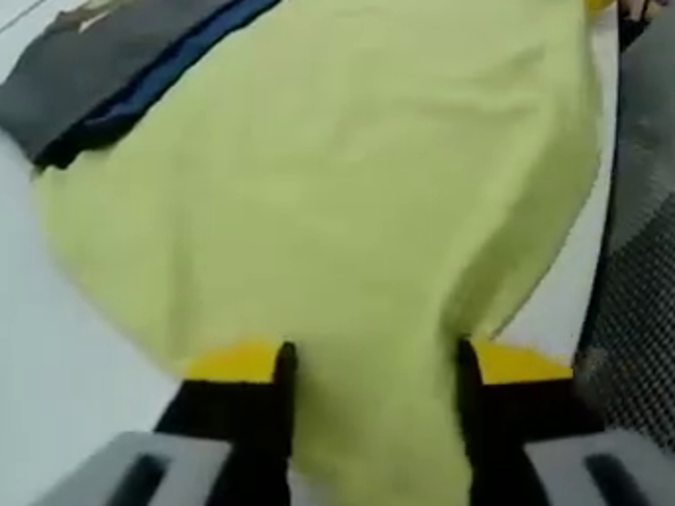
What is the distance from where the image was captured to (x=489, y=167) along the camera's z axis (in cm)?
16.6

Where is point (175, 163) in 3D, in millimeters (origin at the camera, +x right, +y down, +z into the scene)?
(-75, -38, 178)

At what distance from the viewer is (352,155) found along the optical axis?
174mm

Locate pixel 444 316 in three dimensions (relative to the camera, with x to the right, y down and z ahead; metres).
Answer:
(0.035, 0.022, 0.135)

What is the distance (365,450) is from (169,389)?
68 mm

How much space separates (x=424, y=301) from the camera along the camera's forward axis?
140mm

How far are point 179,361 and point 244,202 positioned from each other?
0.069 m

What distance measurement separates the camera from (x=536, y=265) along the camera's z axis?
0.143m

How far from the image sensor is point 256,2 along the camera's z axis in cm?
24.5

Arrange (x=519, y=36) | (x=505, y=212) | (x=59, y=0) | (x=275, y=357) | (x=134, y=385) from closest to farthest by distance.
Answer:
(x=275, y=357) → (x=134, y=385) → (x=505, y=212) → (x=519, y=36) → (x=59, y=0)

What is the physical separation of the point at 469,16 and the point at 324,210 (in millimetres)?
180

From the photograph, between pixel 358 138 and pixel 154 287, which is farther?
pixel 358 138

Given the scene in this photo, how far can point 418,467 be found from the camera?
0.111m

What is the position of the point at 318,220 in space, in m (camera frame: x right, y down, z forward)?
(-0.007, -0.012, 0.159)

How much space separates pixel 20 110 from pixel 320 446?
278mm

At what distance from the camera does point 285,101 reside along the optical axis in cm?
19.6

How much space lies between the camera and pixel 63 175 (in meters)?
0.176

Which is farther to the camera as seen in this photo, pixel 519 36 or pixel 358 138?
pixel 519 36

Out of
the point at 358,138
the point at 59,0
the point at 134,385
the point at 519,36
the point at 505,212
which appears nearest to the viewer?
the point at 134,385

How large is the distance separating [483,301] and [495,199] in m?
0.045

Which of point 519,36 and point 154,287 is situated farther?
point 519,36

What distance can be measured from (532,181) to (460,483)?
12.3 centimetres

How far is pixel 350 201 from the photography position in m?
0.163
